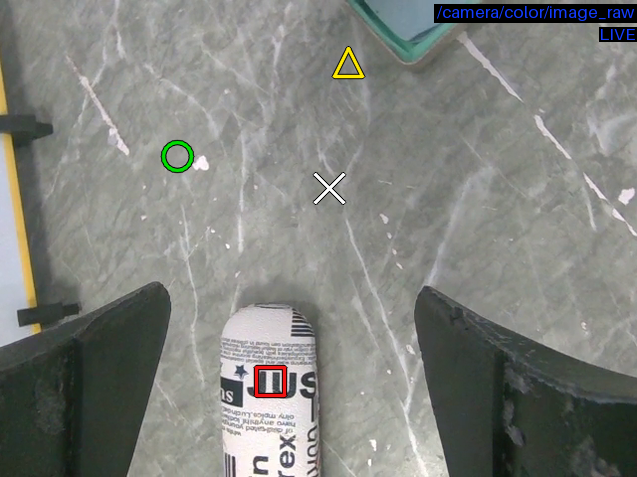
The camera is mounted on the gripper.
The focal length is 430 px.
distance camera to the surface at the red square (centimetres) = 25.7
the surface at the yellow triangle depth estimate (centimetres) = 27.2
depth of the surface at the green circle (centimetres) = 31.2
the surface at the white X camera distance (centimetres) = 27.9
